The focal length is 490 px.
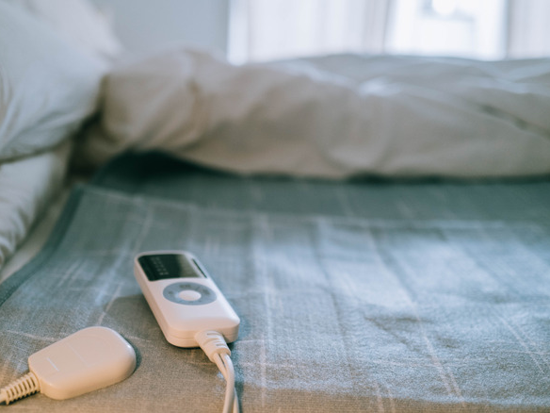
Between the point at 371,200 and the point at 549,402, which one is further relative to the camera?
the point at 371,200

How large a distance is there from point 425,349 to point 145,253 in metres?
0.27

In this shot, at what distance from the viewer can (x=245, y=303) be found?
1.45 feet

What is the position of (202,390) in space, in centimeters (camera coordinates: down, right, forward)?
(12, -5, 32)

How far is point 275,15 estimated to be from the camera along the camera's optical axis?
261 cm

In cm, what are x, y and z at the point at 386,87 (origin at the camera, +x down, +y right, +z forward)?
(-22, 20, 88)

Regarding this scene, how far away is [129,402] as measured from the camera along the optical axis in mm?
312

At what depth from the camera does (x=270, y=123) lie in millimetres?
823

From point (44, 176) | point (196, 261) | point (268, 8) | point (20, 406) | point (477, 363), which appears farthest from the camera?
point (268, 8)

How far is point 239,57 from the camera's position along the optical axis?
276 centimetres

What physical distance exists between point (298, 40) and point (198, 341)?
8.24 ft

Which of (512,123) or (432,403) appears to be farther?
(512,123)

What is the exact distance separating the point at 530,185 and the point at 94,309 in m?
0.72

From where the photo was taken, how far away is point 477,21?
2.80 m

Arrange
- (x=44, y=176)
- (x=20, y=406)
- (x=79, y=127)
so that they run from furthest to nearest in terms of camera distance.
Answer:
(x=79, y=127)
(x=44, y=176)
(x=20, y=406)

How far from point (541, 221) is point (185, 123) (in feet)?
1.81

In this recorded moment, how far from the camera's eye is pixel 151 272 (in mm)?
441

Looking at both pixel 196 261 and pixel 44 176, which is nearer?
pixel 196 261

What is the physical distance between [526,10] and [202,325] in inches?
118

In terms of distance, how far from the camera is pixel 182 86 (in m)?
0.79

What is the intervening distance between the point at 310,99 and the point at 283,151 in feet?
0.34

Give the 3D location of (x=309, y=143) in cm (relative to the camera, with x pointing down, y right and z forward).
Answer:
(-11, 6, 84)

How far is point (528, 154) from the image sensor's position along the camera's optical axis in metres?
0.82
